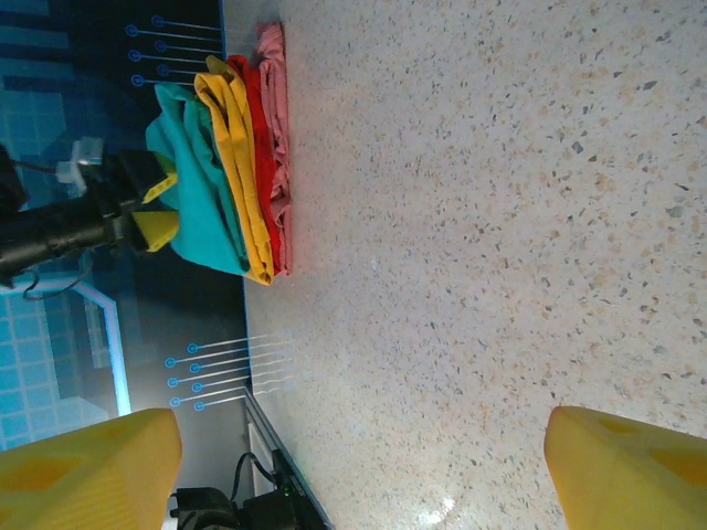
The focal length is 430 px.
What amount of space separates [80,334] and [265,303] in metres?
0.330

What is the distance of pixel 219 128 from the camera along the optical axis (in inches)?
15.66

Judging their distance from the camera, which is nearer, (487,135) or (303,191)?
(487,135)

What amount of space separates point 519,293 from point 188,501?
47.2 centimetres

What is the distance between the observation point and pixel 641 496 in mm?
64

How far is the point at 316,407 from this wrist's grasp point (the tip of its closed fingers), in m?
0.376

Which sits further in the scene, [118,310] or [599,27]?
[118,310]

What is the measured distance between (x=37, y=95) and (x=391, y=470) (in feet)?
2.324

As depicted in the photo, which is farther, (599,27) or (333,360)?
(333,360)

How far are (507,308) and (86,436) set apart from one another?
164mm

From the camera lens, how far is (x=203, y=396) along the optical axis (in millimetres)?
779

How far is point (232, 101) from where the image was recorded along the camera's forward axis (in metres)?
0.397

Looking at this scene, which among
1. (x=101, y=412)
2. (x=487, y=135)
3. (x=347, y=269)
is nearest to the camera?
(x=487, y=135)

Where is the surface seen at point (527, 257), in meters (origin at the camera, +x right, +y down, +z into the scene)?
(0.072, -0.005, 0.179)

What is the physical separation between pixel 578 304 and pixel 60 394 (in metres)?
0.781

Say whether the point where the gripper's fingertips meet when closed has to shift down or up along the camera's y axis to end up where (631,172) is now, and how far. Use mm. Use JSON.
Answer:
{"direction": "up", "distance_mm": 66}

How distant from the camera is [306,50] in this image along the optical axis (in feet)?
1.217

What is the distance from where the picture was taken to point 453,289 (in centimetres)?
22.5

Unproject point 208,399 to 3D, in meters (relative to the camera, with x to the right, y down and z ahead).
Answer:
(-0.267, 0.236, 0.783)

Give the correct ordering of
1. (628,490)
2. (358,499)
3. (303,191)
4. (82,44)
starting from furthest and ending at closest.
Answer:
(82,44)
(303,191)
(358,499)
(628,490)

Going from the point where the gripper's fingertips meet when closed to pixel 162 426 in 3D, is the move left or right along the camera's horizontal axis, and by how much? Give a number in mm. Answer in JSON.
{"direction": "left", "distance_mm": 40}

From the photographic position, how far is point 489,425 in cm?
21.1

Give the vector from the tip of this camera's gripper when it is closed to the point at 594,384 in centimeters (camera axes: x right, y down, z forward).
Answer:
(8.6, 0.8, 6.4)

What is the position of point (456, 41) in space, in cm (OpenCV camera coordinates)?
(4.8, -10.8, 20.3)

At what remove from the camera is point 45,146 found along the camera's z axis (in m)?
0.637

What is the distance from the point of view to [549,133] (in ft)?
0.535

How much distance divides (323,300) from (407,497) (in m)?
0.176
